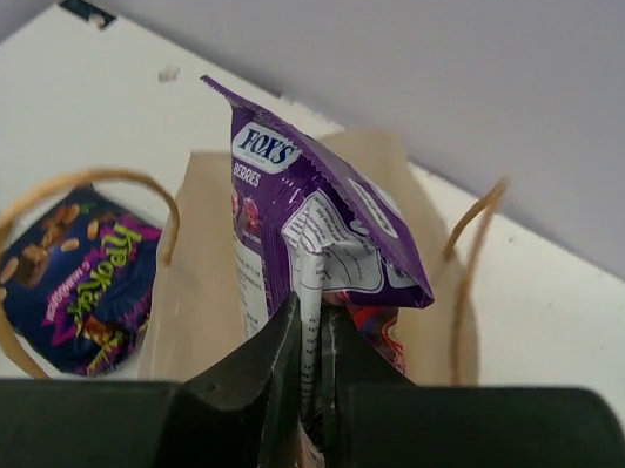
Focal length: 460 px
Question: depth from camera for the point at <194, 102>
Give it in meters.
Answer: Around 0.638 meters

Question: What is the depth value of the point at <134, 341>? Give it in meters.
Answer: Around 0.443 meters

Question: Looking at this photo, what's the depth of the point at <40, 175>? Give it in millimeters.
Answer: Around 602 millimeters

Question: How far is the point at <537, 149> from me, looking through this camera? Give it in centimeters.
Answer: Around 42.8 centimeters

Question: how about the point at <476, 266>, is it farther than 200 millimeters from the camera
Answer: Yes

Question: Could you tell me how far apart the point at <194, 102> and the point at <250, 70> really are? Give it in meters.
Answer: Around 0.088 meters

